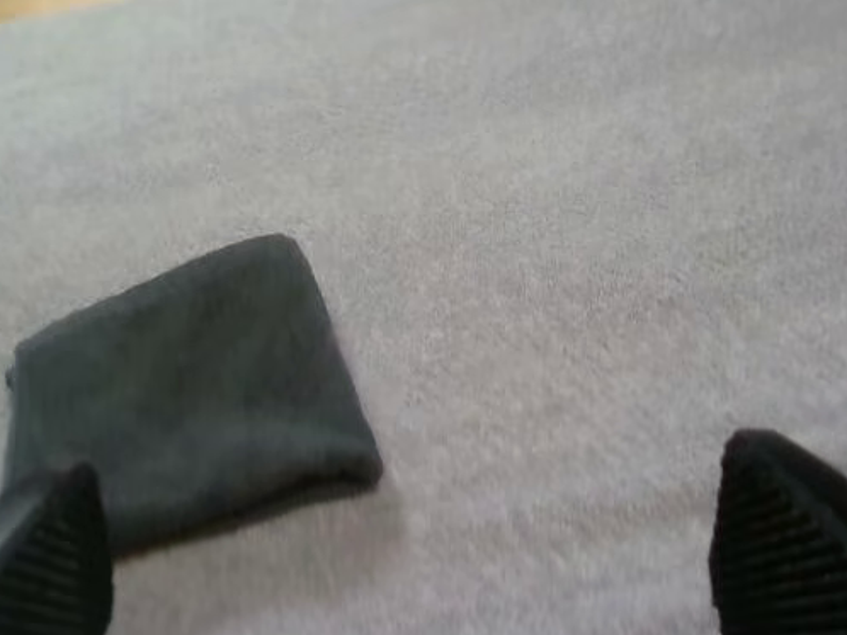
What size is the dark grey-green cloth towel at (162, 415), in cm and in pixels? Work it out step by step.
True size ≈ 15.4 cm
Edges: (7, 471), (339, 352)
Size in the image = √((339 - 7)² + (471 - 352)²) = 353 px
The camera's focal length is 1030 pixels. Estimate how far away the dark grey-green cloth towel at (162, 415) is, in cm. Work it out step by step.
Distance = focal length · true size / size in the image = 1030 · 15.4 / 353 = 44.9 cm
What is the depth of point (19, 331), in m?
0.531
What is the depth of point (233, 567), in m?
0.424
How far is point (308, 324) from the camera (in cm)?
47.6
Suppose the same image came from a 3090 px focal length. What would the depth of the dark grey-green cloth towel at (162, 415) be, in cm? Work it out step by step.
Distance = focal length · true size / size in the image = 3090 · 15.4 / 353 = 134.8 cm
